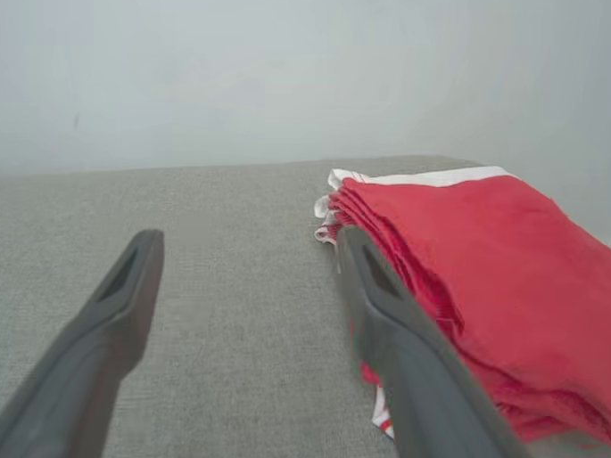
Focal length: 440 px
**Measured from the camera, is pixel (530, 203) farther than pixel (475, 355)? True or false?**
True

**So how far is pixel (446, 68) from pixel (397, 99)? Reply in plain English.**
Pixel (446, 68) and pixel (397, 99) are 7.3 cm apart.

**Find the real distance, not the image one, between pixel (475, 355) and pixel (441, 296). Reply in plain English.**
Taking depth into account, pixel (475, 355) and pixel (441, 296) are 2.9 cm apart.

**How far is it from pixel (222, 313) over to pixel (432, 425)? Reply in plain English.**
Pixel (222, 313) and pixel (432, 425) sit about 20.7 cm from each other.

**What depth would a depth sensor at the camera report for pixel (441, 296)? Reply in plain English.**
Pixel (441, 296) lies at roughly 20.1 cm from the camera.

**Tell me which of pixel (222, 313) and pixel (432, 425) sits nearer to the lens. Reply in plain English.**
Between pixel (222, 313) and pixel (432, 425), the one closer to the camera is pixel (432, 425).

